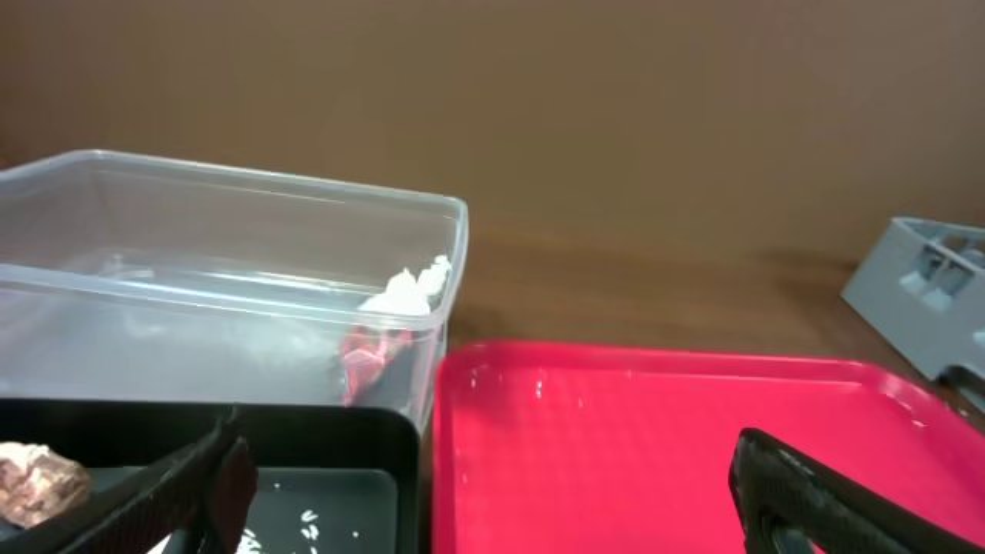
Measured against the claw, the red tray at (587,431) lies right.
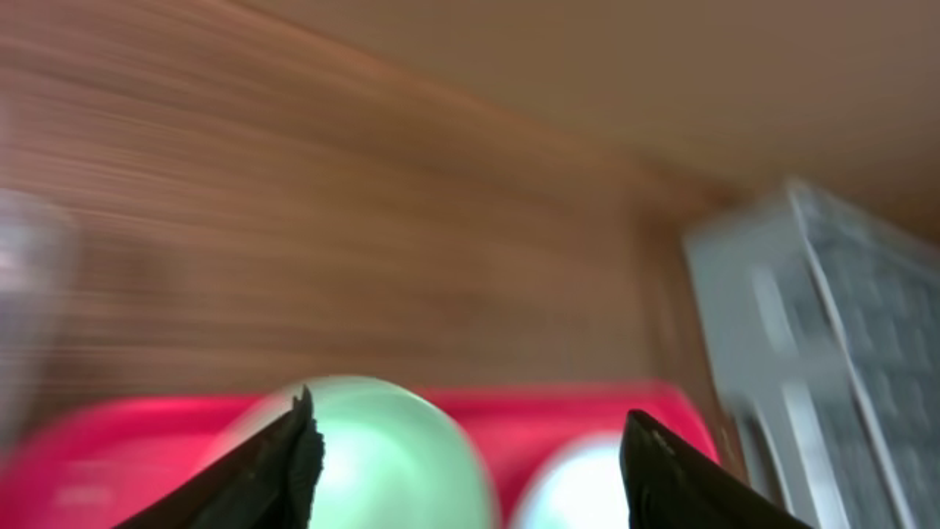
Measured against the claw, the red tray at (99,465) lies left.
